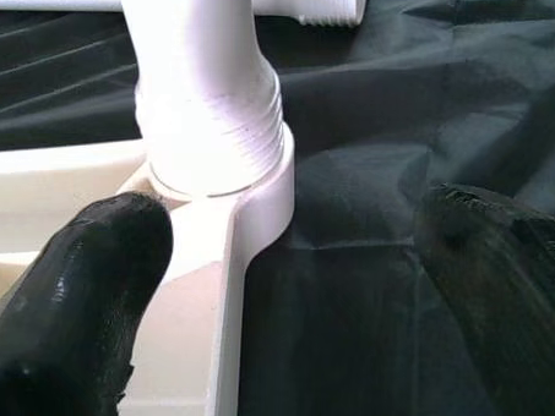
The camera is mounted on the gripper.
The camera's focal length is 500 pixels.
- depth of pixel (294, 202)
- 23.1 cm.
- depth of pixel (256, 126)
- 17.3 cm.
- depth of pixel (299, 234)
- 21.9 cm.
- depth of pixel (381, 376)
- 17.5 cm.
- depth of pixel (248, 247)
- 20.2 cm.
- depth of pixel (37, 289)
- 6.3 cm.
